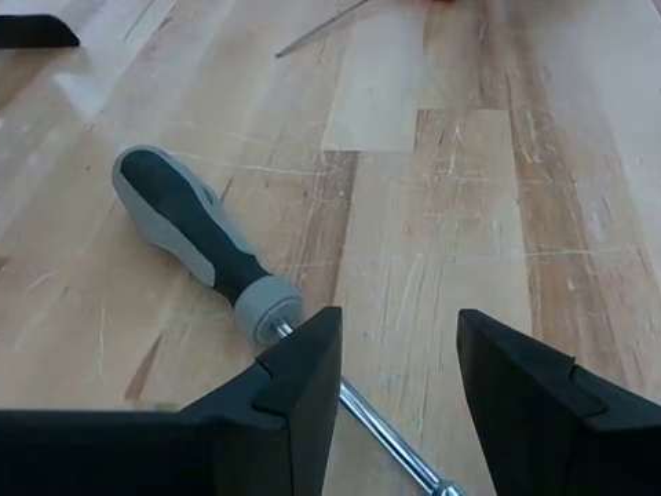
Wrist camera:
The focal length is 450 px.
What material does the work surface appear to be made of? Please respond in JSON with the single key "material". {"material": "wood"}
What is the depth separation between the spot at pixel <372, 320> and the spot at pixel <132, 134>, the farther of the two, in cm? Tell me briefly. 8.9 cm more distance.
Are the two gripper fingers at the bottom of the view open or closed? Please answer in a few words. They are open.
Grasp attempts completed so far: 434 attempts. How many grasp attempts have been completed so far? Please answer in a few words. 434 attempts.
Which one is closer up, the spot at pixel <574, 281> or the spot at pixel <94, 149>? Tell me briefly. the spot at pixel <574, 281>
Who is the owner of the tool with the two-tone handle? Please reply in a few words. The photo cannot show that.
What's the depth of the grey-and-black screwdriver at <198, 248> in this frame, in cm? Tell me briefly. Somewhere near 15.9 cm.
